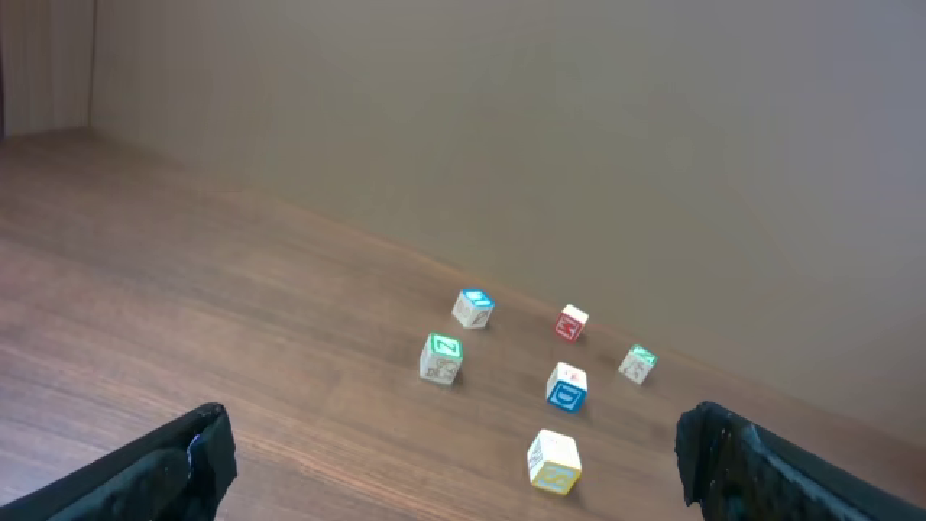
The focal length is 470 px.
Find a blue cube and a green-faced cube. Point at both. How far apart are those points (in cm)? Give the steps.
Blue cube: at (569, 384), depth ≈ 44.0 cm
Green-faced cube: at (440, 359), depth ≈ 40.8 cm
Offset across the image ≈ 12.2 cm
Depth offset = 44.0 − 40.8 = 3.2 cm
Distance = √(offset across the image² + depth offset²) = √(12.2² + 3.2²) = 12.6 cm
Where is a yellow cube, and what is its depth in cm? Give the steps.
Location: (551, 459)
Edge pixels: (545, 491), (563, 434)
Size in pixels = √((563 − 545)² + (491 − 434)²) = 60 px
Physical size ≈ 4.3 cm
Depth = focal length × physical size ÷ size in pixels = 470 × 4.3 ÷ 60 = 33.7 cm
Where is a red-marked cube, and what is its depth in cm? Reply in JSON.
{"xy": [573, 322], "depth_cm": 57.2}
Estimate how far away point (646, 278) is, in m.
0.629
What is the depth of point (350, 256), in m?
0.567
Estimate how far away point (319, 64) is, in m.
0.570
